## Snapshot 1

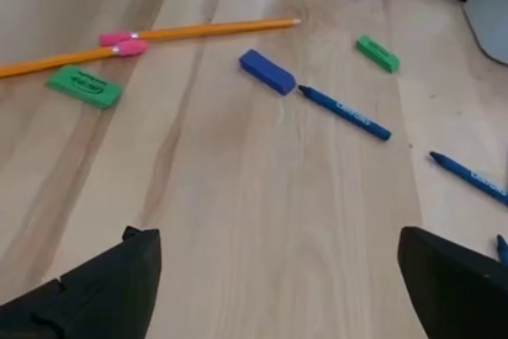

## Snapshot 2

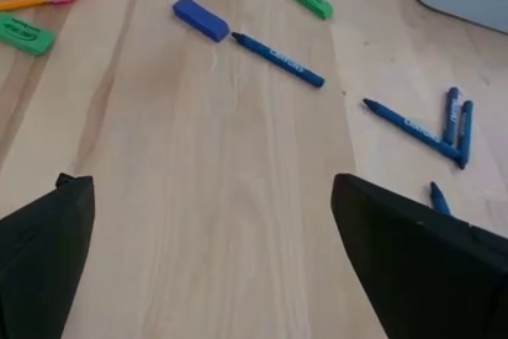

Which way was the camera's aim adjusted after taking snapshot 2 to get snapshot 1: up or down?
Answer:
up
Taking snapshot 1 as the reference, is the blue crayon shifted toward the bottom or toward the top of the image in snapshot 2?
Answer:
toward the top
